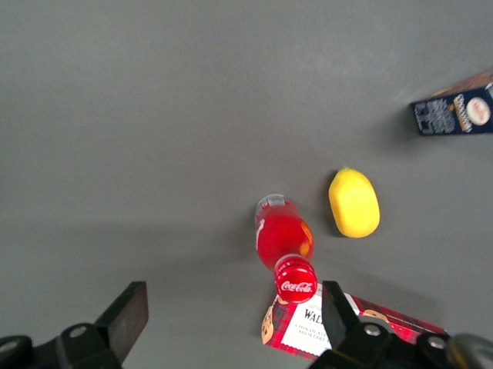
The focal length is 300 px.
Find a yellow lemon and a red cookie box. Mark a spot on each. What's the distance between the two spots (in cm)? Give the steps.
Yellow lemon: at (353, 203), depth ≈ 32.8 cm
Red cookie box: at (306, 327), depth ≈ 35.6 cm
Gap in the image plane ≈ 15.8 cm
Depth gap = 35.6 − 32.8 = 2.8 cm
Distance = √(gap in the image plane² + depth gap²) = √(15.8² + 2.8²) = 16.0 cm
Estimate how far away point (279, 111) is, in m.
0.356
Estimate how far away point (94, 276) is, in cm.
38.4
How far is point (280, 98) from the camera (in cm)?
35.4
